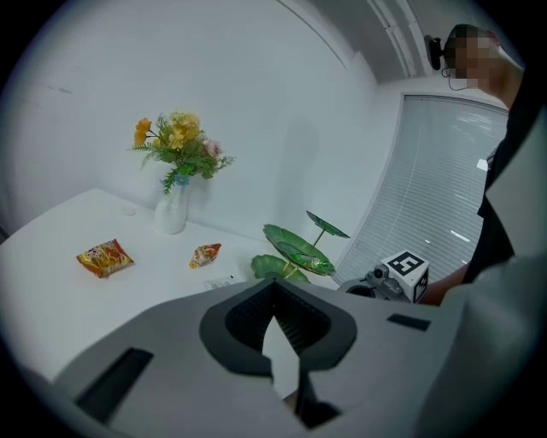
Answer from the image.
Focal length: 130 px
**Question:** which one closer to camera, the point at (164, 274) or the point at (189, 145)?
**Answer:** the point at (164, 274)

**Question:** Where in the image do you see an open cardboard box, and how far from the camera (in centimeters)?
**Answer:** not in frame

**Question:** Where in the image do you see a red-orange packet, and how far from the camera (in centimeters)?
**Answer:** (205, 255), 31.1 cm

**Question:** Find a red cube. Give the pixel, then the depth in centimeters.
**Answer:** no red cube visible

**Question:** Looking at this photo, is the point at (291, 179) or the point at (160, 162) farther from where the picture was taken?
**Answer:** the point at (291, 179)

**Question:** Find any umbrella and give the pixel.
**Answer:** umbrella not visible

